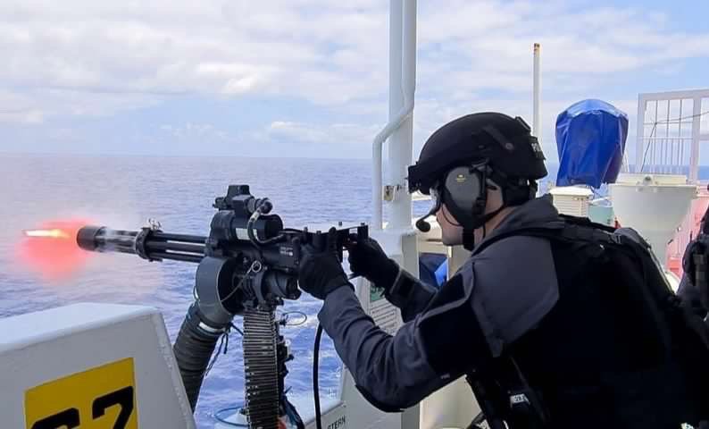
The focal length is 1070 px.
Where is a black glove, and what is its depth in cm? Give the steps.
Pixel: (321, 271)
Opposite edges: (312, 246), (327, 295)
Size in the image = √((327 − 312)² + (295 − 246)²) = 51 px
Real size ≈ 11.0 cm
Depth = focal length × real size ÷ size in the image = 1070 × 11.0 ÷ 51 = 230.8 cm
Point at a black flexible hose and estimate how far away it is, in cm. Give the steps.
Pixel: (194, 353)
Opposite edges: (192, 410), (196, 306)
Size in the image = √((196 − 192)² + (410 − 306)²) = 104 px
Real size ≈ 23.8 cm
Depth = focal length × real size ÷ size in the image = 1070 × 23.8 ÷ 104 = 244.9 cm
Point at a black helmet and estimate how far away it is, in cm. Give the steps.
Pixel: (478, 148)
Opposite edges: (410, 166), (538, 143)
Size in the image = √((538 − 410)² + (166 − 143)²) = 130 px
Real size ≈ 27.6 cm
Depth = focal length × real size ÷ size in the image = 1070 × 27.6 ÷ 130 = 227.2 cm
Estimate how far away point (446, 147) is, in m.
2.26
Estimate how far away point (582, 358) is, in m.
2.10
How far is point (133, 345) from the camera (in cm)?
207.4
